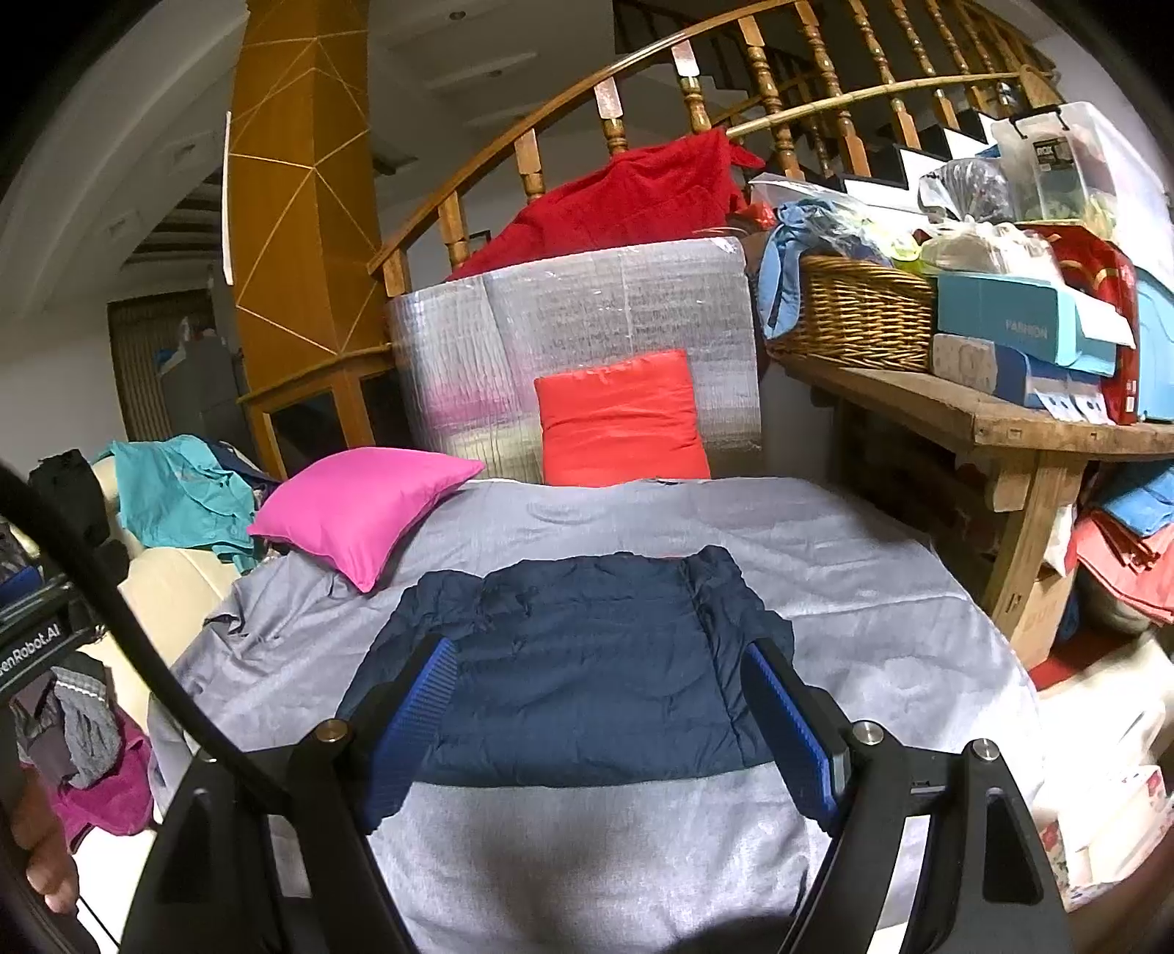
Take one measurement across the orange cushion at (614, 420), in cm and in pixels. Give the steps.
Physical size ≈ 39.6 cm
Edge pixels: (541, 427), (697, 413)
Size in the image = √((697 − 541)² + (427 − 413)²) = 157 px
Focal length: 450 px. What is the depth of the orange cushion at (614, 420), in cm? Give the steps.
Depth = focal length × physical size / size in the image = 450 × 39.6 / 157 = 113.5 cm
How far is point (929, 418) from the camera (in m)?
0.472
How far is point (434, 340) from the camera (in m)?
1.144
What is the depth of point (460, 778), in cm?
35.5
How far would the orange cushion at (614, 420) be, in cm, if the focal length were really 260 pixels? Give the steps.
Depth = focal length × physical size / size in the image = 260 × 39.6 / 157 = 65.6 cm
